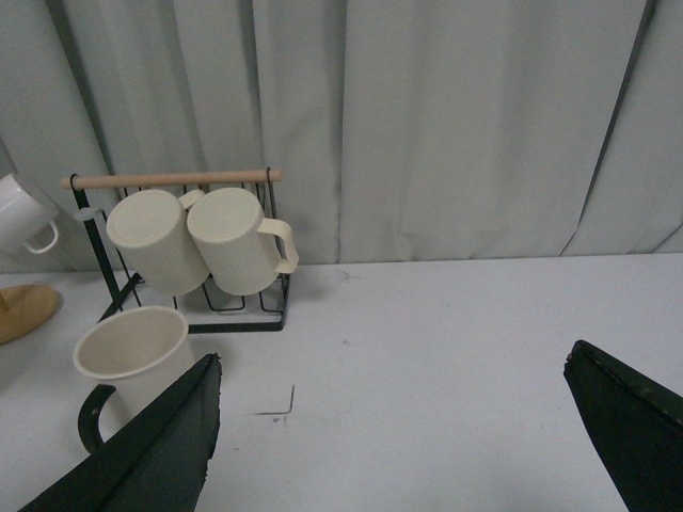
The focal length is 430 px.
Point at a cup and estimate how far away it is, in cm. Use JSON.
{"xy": [228, 226], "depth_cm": 41.6}
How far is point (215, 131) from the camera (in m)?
0.498
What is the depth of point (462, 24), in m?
0.448
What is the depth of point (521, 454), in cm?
36.5
